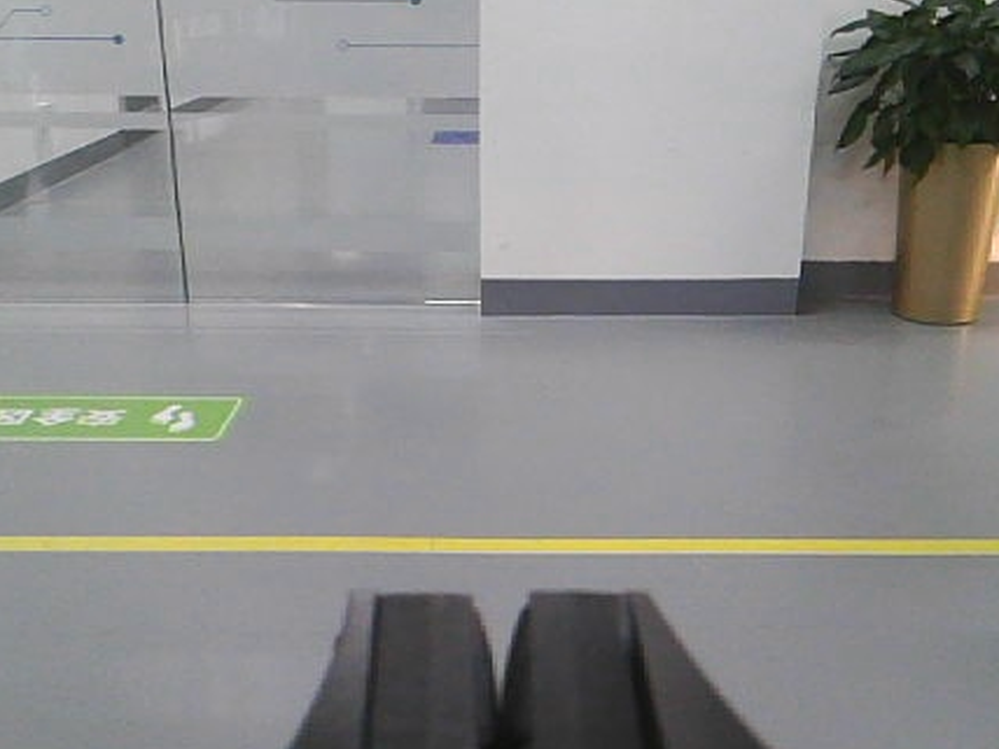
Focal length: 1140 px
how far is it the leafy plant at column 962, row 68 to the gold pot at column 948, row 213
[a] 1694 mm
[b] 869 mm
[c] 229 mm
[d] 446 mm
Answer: [d]
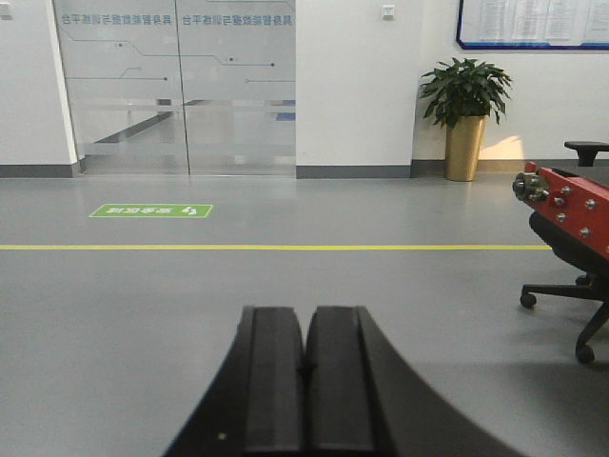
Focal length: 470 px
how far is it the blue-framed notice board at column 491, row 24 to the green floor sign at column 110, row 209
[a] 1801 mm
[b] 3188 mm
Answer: [b]
